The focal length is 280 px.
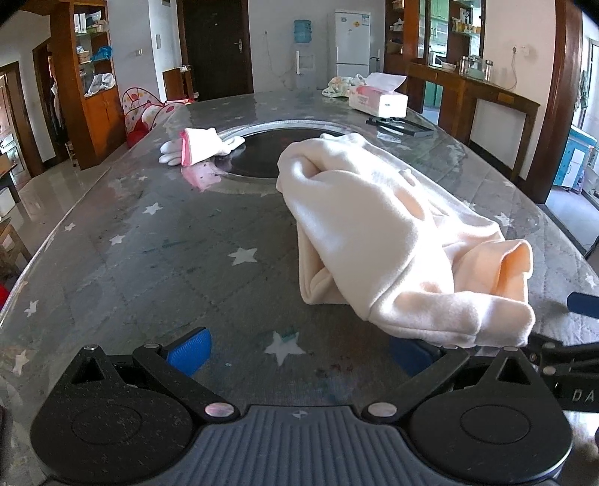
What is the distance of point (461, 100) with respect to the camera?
124.4 cm

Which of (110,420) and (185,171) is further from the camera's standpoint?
(185,171)

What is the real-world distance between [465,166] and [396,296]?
14.40 inches

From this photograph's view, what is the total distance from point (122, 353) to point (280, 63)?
4.437m

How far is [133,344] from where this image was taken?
0.162 m

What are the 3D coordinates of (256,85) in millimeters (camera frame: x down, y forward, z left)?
(-2729, 3605, 687)

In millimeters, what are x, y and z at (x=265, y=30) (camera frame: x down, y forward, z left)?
(-3433, 3015, 528)

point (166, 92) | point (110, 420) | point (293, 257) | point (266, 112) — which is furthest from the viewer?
point (166, 92)

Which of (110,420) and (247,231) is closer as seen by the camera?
(110,420)

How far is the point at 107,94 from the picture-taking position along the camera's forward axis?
2294 millimetres

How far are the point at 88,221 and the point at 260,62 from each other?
4285 millimetres

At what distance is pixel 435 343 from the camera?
0.120 m

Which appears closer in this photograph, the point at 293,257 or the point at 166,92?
the point at 293,257

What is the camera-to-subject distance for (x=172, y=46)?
2.762 m

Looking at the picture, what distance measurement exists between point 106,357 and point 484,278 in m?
0.227

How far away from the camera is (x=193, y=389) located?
0.223ft

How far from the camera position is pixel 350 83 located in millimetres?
767

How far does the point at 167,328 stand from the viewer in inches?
6.79

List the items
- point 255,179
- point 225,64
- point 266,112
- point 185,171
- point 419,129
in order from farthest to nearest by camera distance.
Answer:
point 225,64 → point 266,112 → point 419,129 → point 185,171 → point 255,179

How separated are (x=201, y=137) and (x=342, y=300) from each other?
1.081ft

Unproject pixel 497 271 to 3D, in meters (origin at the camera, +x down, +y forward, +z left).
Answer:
(0.006, 0.166, -0.143)

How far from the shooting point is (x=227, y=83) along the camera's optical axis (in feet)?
11.620

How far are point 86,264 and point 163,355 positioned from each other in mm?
212
